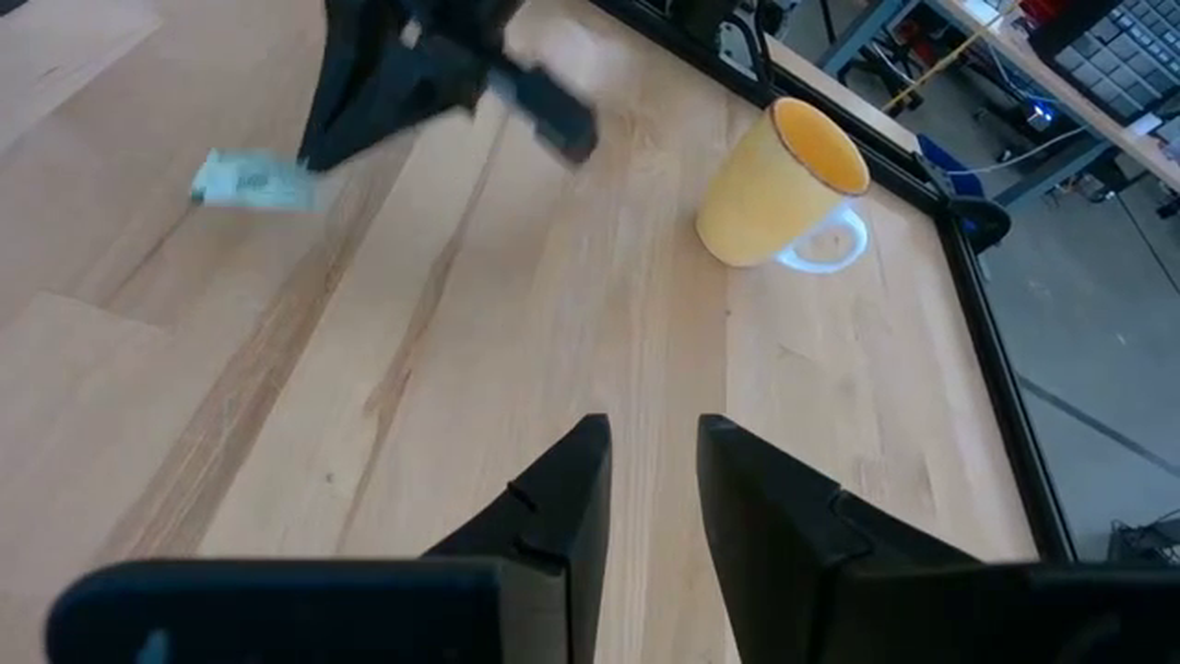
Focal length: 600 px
The width across the cup works out to 0.10 metres.
